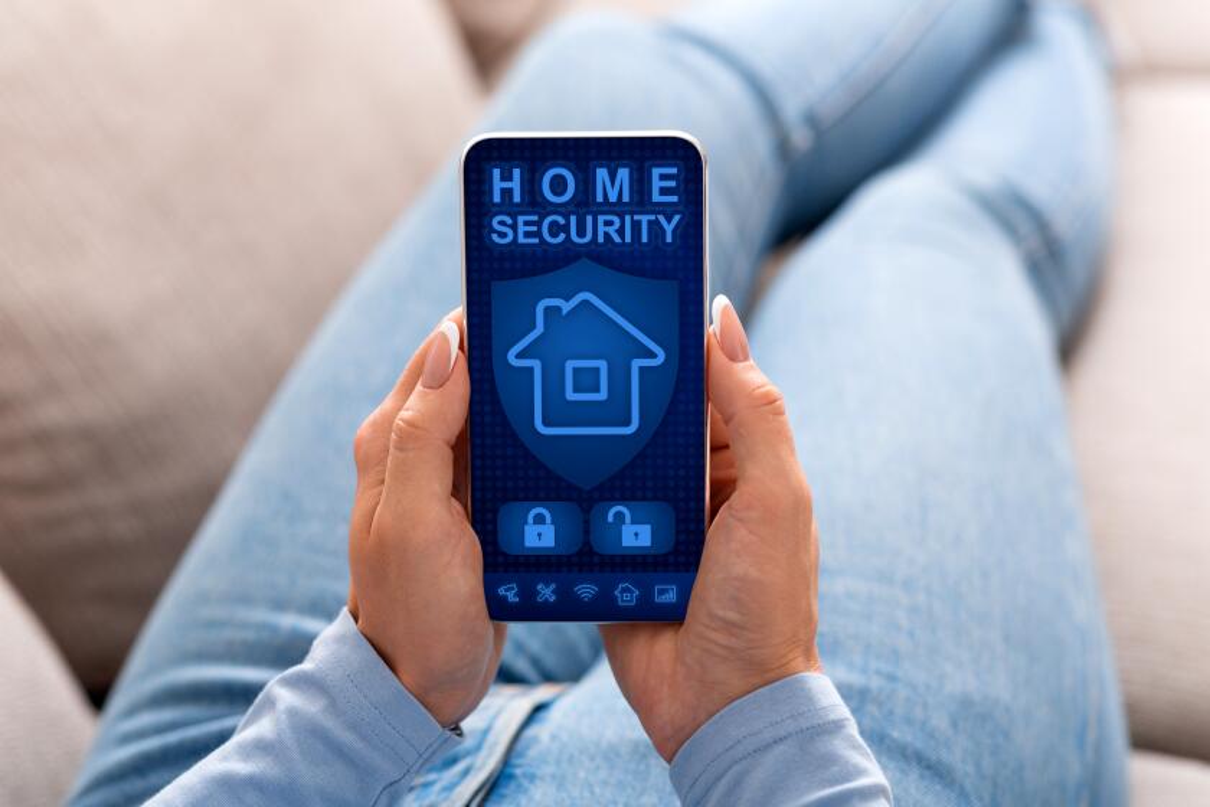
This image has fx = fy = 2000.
distance from the smartphone at <586, 373> to point <520, 369> is roughly 0.8 inches
The depth of the smartphone at <586, 373> is 23.3 inches.
From point <261, 578> to point <7, 33> it is 10.0 inches.
The scene depth at point <261, 578> is 28.7 inches.
